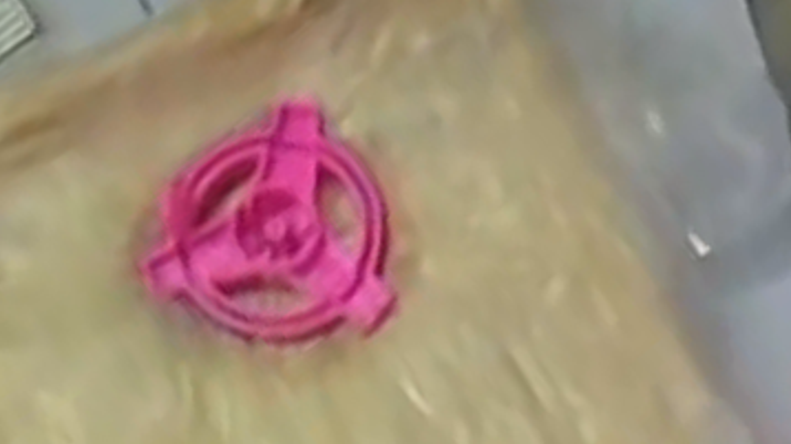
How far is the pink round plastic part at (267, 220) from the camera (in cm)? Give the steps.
Endpoints: (139, 261), (387, 261)
Real span: about 5.7 cm
Span in the image = 387 - 139 = 248 px
Focal length: about 1560 px
Depth = focal length * real span / span in the image = 1560 * 5.7 / 248 = 35.9 cm
